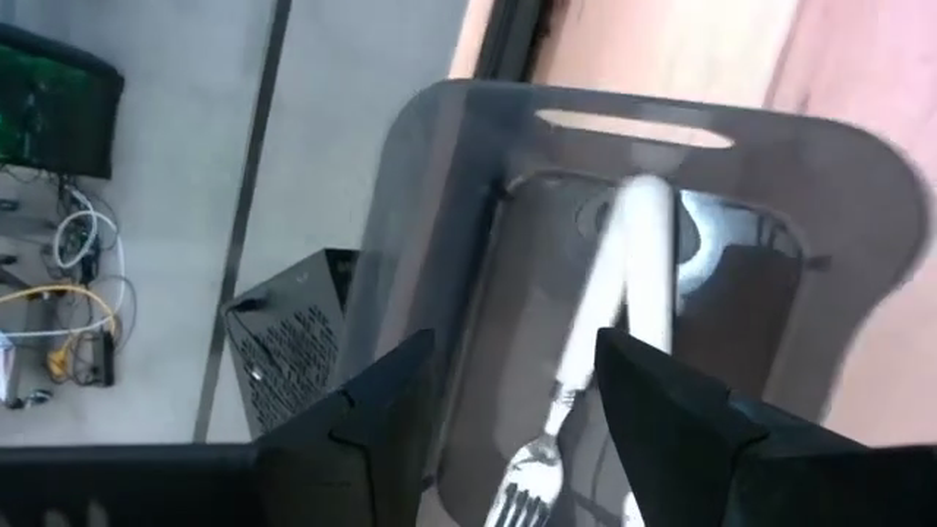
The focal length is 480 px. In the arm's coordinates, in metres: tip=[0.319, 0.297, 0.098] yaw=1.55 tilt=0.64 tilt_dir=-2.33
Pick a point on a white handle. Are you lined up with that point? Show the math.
White handle: at (633, 262)
Where the gripper would land if lowered vertically: (611, 328)
Offset right in the image ~ 0.011 m
Offset up in the image ~ 0.026 m
Image right, in the arm's axes = (cos(yaw), sin(yaw)) = (cos(1.55), sin(1.55)) = (0.021, 1.000)
Image up, in the arm's axes = (-sin(yaw), cos(yaw)) = (-1.000, 0.021)
Move = offset right * image right + offset up * image up = 0.011 * (0.021, 1.000) + 0.026 * (-1.000, 0.021) = (-0.026, 0.012) m
New position = tip + move = (0.319, 0.297) + (-0.026, 0.012) = (0.293, 0.309) m
Length of the move = sqrt((-0.026)**2 + 0.012**2) = 0.029 m
Lined up (within 0.02 m)? 0.029 >= 0.02, so no
